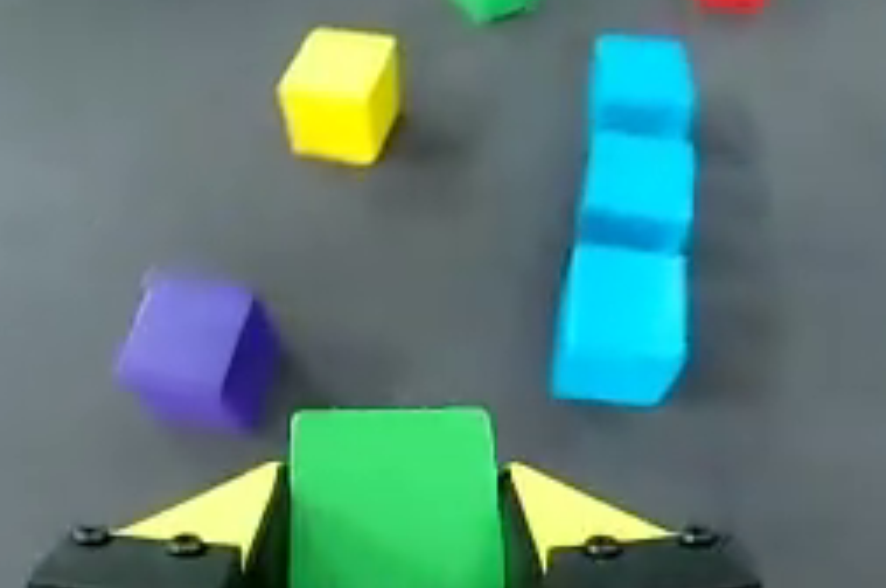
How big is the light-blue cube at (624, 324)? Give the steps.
Actual span ≈ 4.1 cm
Endpoints: (613, 403), (635, 250)
Apparent span = √((635 − 613)² + (403 − 250)²) = 155 px
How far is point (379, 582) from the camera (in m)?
0.089
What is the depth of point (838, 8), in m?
0.299
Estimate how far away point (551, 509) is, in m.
0.087
